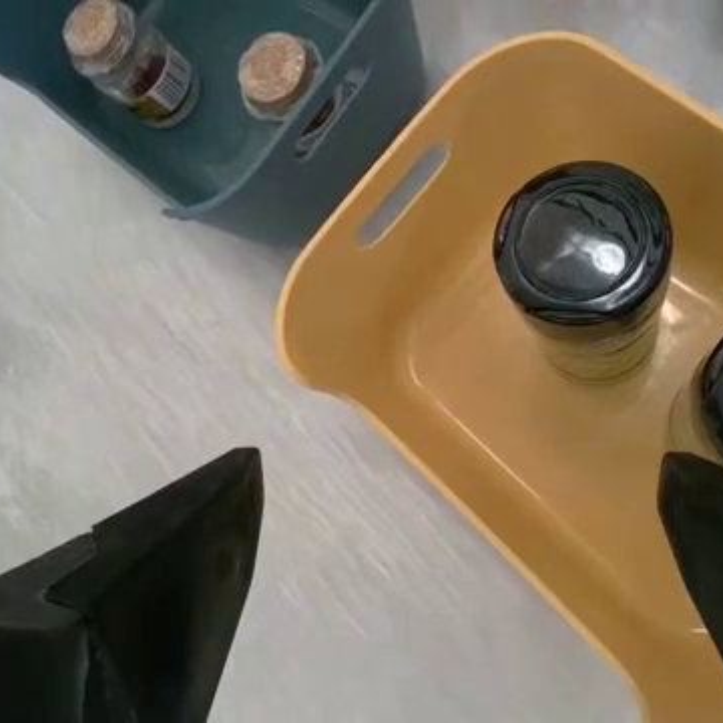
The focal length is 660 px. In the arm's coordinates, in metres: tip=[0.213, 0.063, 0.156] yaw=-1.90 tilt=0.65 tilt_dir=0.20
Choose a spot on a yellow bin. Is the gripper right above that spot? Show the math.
Yellow bin: pixel (537, 444)
Spot straight below the gripper: (572, 484)
Gap right in the picture ≈ -0.014 m
Gap up in the picture ≈ 0.015 m
Picture right, in the arm's axes = (cos(yaw), sin(yaw)) = (cos(-1.90), sin(-1.90)) = (-0.323, -0.946)
Picture up, in the arm's axes = (-sin(yaw), cos(yaw)) = (0.946, -0.323)
Move = gap right × picture right + gap up × picture up = -0.014 × (-0.323, -0.946) + 0.015 × (0.946, -0.323) = (0.019, 0.008) m
Target = tip + move = (0.213, 0.063) + (0.019, 0.008) = (0.232, 0.071) m
Length of the move = √(0.019² + 0.008²) = 0.021 m
Lined up (within 0.02 m)? 0.021 ≥ 0.02, so no
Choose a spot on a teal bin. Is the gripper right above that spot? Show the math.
Teal bin: pixel (256, 177)
Spot straight below the gripper: (572, 484)
Gap right in the picture ≈ -0.099 m
Gap up in the picture ≈ 0.109 m
Picture right, in the arm's axes = (cos(yaw), sin(yaw)) = (cos(-1.90), sin(-1.90)) = (-0.323, -0.946)
Picture up, in the arm's axes = (-sin(yaw), cos(yaw)) = (0.946, -0.323)
Move = gap right × picture right + gap up × picture up = -0.099 × (-0.323, -0.946) + 0.109 × (0.946, -0.323) = (0.135, 0.058) m
Target = tip + move = (0.213, 0.063) + (0.135, 0.058) = (0.348, 0.121) m
Length of the move = √(0.135² + 0.058²) = 0.147 m
Lined up (within 0.02 m)? 0.147 ≥ 0.02, so no
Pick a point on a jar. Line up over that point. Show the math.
Jar: pixel (585, 229)
Spot straight below the gripper: (572, 484)
Gap right in the picture ≈ 0.017 m
Gap up in the picture ≈ 0.061 m
Picture right, in the arm's axes = (cos(yaw), sin(yaw)) = (cos(-1.90), sin(-1.90)) = (-0.323, -0.946)
Picture up, in the arm's axes = (-sin(yaw), cos(yaw)) = (0.946, -0.323)
Move = gap right × picture right + gap up × picture up = 0.017 × (-0.323, -0.946) + 0.061 × (0.946, -0.323) = (0.052, -0.036) m
Target = tip + move = (0.213, 0.063) + (0.052, -0.036) = (0.265, 0.027) m
Length of the move = √(0.052² + (-0.036)²) = 0.063 m
Lined up to begin with (within 0.02 m)? 0.063 ≥ 0.02, so no
